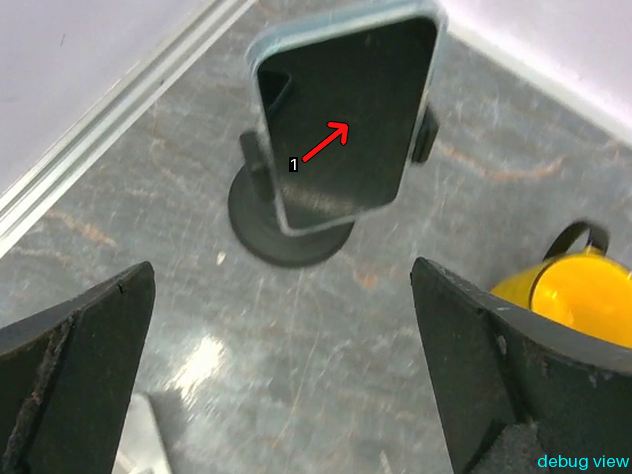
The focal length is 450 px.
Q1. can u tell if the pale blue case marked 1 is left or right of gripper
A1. right

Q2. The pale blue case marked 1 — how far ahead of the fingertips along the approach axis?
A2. 7 cm

